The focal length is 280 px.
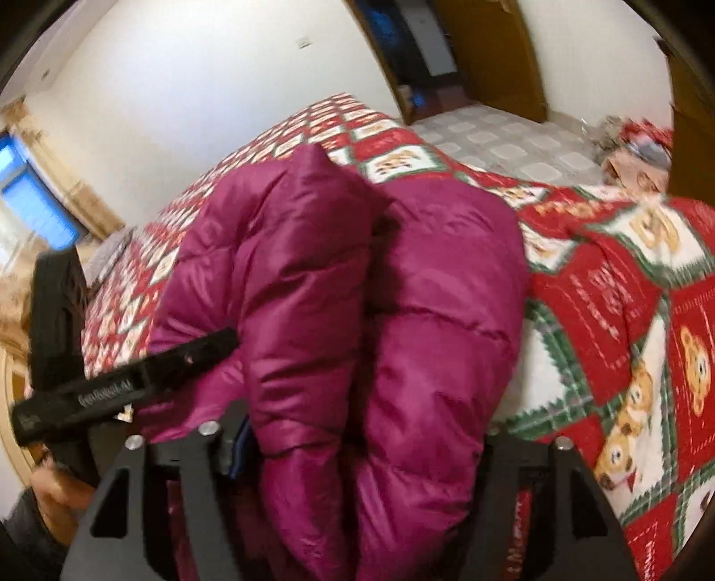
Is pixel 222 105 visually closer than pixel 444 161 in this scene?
No

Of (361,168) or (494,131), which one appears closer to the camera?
(361,168)

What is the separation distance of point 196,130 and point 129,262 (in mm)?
1473

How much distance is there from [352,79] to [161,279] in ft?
6.844

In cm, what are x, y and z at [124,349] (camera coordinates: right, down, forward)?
(-39.9, 7.9, 36.1)

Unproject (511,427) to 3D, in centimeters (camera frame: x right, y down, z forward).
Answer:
(6.2, 4.7, 8.4)

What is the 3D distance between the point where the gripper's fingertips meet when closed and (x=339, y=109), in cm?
81.6

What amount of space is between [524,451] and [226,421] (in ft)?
0.319

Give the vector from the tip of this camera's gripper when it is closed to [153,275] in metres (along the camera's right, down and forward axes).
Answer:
(-0.433, -0.102, 0.362)

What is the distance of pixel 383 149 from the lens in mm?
325

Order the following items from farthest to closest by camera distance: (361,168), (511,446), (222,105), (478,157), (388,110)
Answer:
(388,110), (222,105), (478,157), (361,168), (511,446)

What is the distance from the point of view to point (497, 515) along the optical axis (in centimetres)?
4.4

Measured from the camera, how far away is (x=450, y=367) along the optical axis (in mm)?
71

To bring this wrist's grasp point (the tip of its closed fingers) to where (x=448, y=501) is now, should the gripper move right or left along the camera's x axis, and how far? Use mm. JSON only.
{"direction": "right", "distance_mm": 25}

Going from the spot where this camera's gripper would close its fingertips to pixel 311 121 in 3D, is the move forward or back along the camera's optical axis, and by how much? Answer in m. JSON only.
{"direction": "forward", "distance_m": 0.546}

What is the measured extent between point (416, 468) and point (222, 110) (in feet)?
7.840

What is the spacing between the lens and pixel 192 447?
65 millimetres

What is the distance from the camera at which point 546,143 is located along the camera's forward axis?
111.8 centimetres

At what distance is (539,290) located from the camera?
0.111 metres

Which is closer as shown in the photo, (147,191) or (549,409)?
(549,409)

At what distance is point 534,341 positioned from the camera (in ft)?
0.323

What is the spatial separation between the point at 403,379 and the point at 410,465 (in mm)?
24

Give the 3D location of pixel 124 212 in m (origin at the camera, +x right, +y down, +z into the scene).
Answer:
(-1.934, -0.793, 1.668)

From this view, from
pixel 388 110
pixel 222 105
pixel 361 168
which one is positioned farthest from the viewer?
pixel 388 110

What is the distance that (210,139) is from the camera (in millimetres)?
1709

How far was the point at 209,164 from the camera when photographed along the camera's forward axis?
1851 millimetres

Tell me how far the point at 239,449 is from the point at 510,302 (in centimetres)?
9.9
